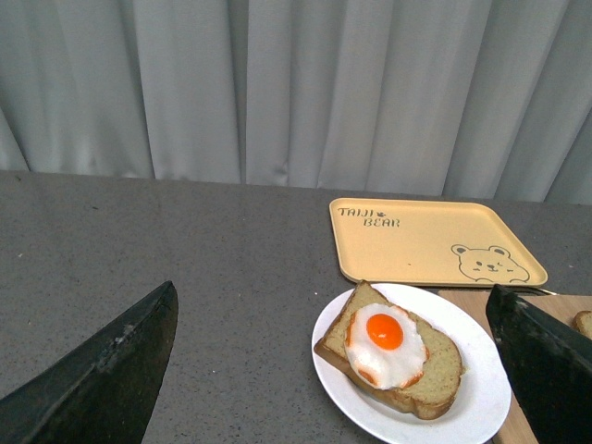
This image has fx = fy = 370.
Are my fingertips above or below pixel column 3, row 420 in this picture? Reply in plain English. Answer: In the picture, the fingertips are above pixel column 3, row 420.
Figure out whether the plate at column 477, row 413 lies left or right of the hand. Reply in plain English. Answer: In this image, the plate at column 477, row 413 sits on the gripper's right.
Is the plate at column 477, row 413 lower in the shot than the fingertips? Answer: Yes.
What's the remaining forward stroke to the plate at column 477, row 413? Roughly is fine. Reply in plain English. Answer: In the pointing direction, the distance still to close between the jaws and the plate at column 477, row 413 is 13 cm.
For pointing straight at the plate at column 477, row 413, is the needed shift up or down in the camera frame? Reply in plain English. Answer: Per the wrist feed, pointing the jaws at the plate at column 477, row 413 needs a move down.
